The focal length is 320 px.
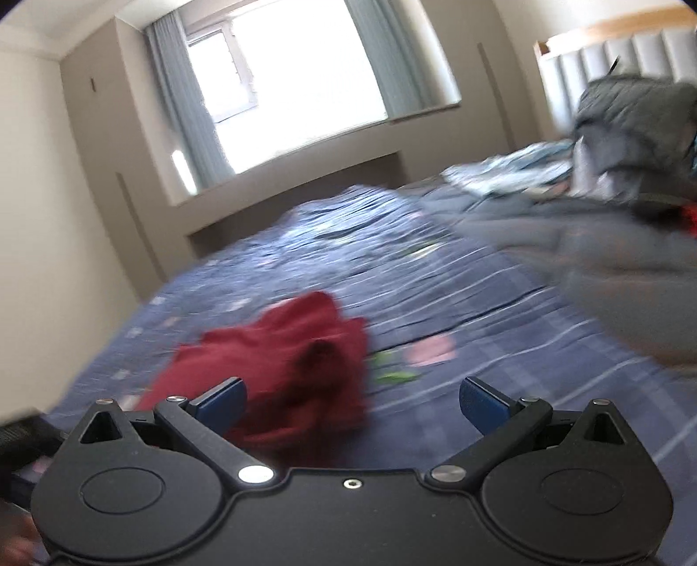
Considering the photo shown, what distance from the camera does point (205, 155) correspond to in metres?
2.036

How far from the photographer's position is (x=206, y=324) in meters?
0.570

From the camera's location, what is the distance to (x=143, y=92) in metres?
1.586

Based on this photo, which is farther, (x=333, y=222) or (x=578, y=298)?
(x=333, y=222)

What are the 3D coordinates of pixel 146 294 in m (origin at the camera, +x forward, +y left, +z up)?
(1.893, 1.342, -0.062)

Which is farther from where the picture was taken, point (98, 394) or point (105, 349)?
point (105, 349)

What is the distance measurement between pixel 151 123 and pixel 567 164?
222.4 centimetres

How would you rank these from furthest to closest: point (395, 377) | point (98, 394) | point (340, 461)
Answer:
point (98, 394), point (395, 377), point (340, 461)

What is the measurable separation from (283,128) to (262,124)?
0.538 feet

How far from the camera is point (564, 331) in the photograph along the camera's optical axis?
0.218 meters

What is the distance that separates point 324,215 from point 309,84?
158.6 cm

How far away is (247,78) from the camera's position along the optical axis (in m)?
2.051

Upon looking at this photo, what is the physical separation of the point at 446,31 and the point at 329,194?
129.2cm

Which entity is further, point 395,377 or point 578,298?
point 578,298

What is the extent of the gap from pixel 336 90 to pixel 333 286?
210.4 centimetres

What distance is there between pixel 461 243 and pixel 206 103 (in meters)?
2.268

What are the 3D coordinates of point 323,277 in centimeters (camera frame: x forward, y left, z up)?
(53.3, 4.0, 0.8)

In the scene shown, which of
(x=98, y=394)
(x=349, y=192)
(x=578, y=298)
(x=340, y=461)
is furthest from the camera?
(x=349, y=192)

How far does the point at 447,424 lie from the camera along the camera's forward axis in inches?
7.27

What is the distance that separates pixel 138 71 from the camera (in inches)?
60.58

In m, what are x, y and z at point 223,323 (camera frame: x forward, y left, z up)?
(0.541, 0.218, -0.068)

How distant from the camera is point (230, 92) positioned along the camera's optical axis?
6.879 feet

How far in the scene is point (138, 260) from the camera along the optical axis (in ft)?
5.953
